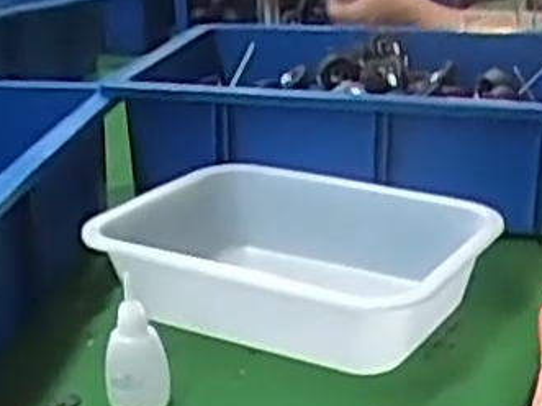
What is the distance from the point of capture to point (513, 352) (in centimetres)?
59.2

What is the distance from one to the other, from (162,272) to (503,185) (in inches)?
10.19

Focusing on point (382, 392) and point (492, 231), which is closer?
point (382, 392)

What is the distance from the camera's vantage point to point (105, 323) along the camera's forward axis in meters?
0.682

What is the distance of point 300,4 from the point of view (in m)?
1.644

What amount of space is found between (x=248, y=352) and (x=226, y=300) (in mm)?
49

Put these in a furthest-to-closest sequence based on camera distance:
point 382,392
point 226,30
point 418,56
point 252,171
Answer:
point 226,30 → point 418,56 → point 252,171 → point 382,392

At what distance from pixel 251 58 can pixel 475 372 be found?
1.614 feet

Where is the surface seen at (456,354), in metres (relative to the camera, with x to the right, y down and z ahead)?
(0.113, 0.093, 0.622)

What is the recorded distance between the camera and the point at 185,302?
0.642 meters

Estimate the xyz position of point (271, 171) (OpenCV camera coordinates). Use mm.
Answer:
(0, -24, 791)

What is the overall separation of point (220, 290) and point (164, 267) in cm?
3.9

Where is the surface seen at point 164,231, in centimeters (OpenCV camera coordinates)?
(-7.9, 2.2, 77.8)

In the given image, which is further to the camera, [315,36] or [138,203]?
[315,36]

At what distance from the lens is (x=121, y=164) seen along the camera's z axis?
2.967 ft

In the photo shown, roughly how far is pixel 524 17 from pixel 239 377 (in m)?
0.895

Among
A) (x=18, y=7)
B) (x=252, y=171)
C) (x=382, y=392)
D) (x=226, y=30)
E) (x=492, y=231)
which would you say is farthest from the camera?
(x=18, y=7)

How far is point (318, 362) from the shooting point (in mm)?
654

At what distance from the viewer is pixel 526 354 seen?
1.931 feet

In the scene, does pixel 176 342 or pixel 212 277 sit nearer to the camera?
pixel 212 277

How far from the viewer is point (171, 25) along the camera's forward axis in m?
1.823

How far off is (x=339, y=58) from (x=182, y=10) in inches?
35.23

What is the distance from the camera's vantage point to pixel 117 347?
1.884ft
